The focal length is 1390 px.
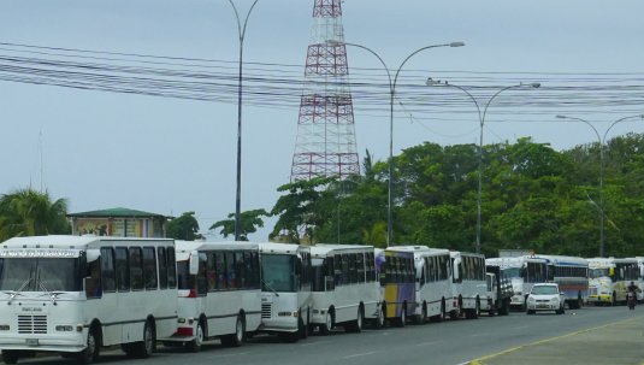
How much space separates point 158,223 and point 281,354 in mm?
27614

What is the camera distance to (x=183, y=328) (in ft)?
111

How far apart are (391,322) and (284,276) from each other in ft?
46.0

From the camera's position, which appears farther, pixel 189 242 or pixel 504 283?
pixel 504 283

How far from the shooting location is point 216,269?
36.0m

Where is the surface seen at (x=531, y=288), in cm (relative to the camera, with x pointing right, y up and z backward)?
(1111, -562, -7367)

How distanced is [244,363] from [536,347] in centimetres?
643

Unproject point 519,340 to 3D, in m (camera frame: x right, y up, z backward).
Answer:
(5.35, -4.28, -37.68)

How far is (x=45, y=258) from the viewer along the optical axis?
28850 millimetres

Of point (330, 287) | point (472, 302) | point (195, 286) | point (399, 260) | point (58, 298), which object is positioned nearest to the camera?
point (58, 298)

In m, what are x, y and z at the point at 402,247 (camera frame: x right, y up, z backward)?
(3.32, -2.68, -57.28)

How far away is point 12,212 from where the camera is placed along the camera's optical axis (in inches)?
2844

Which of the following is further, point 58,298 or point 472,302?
point 472,302

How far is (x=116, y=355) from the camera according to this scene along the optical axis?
3239 centimetres

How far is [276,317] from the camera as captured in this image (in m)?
39.4

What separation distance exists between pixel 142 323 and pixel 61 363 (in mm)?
2775

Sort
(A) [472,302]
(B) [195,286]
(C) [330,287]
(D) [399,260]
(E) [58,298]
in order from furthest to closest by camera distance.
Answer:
(A) [472,302]
(D) [399,260]
(C) [330,287]
(B) [195,286]
(E) [58,298]

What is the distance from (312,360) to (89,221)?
107ft

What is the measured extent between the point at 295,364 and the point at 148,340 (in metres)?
5.08

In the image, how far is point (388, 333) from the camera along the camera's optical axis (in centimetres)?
4548

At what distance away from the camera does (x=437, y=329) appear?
48.2 m

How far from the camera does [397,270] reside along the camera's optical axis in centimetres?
5285

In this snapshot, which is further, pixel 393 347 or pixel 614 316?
pixel 614 316
